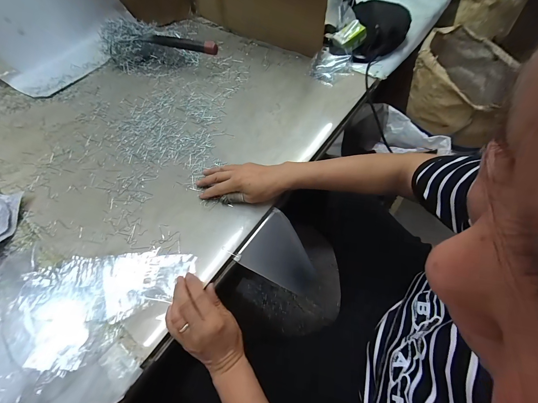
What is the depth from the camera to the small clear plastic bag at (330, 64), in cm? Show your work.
Opposite edges: (311, 66), (351, 66)
True size parallel to the image plane ≈ 10.3 cm
Size in the image = 351 − 311 = 40 px
Focal length ≈ 230 px
Distance = focal length × true size ÷ size in the image = 230 × 10.3 ÷ 40 = 59.2 cm
